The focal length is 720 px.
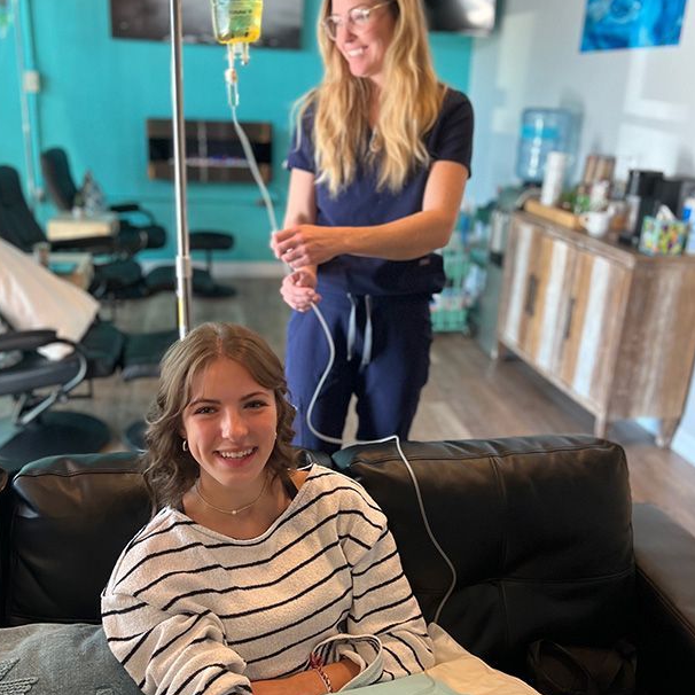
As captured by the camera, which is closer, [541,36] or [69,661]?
[69,661]

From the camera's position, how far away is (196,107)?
488cm

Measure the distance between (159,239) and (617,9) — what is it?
9.32 ft

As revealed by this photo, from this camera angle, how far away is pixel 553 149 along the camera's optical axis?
12.8 ft

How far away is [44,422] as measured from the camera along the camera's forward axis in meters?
2.86

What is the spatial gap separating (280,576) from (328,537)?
92 millimetres

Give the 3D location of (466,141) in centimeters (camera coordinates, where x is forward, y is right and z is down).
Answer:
(146, 24, -41)

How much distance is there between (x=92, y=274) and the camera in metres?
3.67

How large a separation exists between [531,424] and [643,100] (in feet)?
4.97

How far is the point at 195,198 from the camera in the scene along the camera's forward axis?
510 cm

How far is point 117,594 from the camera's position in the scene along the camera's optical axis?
3.14ft

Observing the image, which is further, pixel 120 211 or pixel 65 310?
pixel 120 211

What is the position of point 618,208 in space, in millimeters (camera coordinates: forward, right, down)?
(3070, 1144, -588)

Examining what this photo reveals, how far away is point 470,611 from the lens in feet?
4.25

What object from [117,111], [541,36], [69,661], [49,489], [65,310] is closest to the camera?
[69,661]

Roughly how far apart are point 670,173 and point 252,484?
105 inches

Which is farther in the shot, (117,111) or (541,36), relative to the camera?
(117,111)

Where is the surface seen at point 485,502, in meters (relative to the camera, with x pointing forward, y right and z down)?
(1.30, 0.25, 0.28)

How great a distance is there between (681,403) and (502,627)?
1.98 meters

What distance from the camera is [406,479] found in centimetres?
127

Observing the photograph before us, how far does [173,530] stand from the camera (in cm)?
99

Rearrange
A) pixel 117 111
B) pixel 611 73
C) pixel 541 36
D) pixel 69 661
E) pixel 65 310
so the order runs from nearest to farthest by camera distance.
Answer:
pixel 69 661 < pixel 65 310 < pixel 611 73 < pixel 541 36 < pixel 117 111

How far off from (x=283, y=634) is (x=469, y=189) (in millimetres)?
4734
